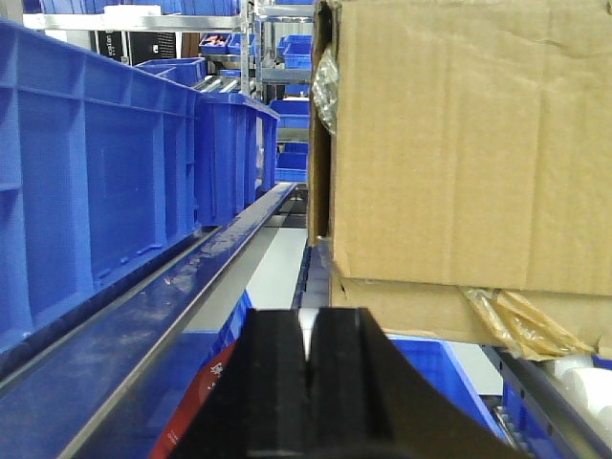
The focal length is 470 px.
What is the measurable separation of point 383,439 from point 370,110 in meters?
0.216

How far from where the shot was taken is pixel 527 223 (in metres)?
0.263

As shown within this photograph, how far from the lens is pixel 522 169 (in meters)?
0.258

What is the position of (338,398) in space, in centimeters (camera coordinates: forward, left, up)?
(8.2, -0.6, -3.2)

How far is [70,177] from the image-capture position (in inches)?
11.91

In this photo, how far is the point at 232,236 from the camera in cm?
50.5

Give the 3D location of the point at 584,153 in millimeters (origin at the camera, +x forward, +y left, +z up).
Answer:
(253, -149, 33)

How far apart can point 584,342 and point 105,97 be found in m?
0.353

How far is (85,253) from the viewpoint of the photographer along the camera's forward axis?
315 mm

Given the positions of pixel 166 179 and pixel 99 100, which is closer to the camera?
pixel 99 100

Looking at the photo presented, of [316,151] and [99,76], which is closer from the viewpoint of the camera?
[316,151]

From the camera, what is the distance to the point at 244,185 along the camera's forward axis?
0.702 m

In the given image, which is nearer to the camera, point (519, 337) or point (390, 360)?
point (390, 360)

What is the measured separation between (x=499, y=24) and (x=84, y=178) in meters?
0.267

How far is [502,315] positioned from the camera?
10.94 inches

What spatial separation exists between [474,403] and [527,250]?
2.271ft

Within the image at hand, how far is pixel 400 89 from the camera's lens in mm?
259

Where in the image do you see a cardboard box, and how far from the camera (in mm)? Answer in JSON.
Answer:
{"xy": [469, 143], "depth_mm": 259}
